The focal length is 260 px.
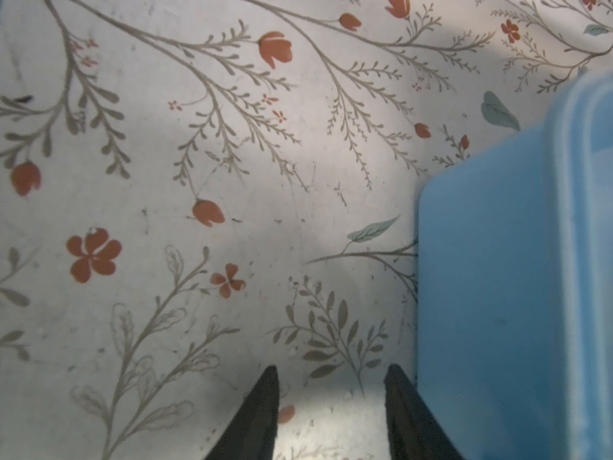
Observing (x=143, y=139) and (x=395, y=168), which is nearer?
(x=143, y=139)

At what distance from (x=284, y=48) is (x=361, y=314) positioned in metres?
0.118

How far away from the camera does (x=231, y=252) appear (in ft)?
0.357

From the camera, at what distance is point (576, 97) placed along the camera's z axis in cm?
6.5

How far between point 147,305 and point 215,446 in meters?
0.057

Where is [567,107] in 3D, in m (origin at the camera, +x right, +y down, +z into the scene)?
(0.072, -0.031, 0.065)

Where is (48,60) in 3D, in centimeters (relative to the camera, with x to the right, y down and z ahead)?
(-9.0, -5.6, 10.2)

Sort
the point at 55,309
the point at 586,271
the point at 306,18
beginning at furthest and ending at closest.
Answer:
1. the point at 306,18
2. the point at 55,309
3. the point at 586,271

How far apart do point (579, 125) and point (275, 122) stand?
103mm

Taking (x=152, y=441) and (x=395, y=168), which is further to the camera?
(x=395, y=168)

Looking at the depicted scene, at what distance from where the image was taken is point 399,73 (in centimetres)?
13.3

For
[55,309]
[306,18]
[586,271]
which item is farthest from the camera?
[306,18]

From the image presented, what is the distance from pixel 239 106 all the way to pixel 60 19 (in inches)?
2.56

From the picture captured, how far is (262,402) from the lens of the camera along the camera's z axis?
0.076 metres

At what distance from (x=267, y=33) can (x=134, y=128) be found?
68mm

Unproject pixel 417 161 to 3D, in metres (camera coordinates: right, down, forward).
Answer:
(0.058, -0.033, 0.131)

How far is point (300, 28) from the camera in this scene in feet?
0.404

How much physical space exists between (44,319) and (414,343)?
0.143m

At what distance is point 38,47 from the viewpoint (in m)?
0.102

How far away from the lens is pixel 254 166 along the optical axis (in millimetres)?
114

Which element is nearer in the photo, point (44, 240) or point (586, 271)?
point (586, 271)

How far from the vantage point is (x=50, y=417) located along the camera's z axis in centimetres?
9.4

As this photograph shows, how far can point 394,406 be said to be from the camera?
0.079m
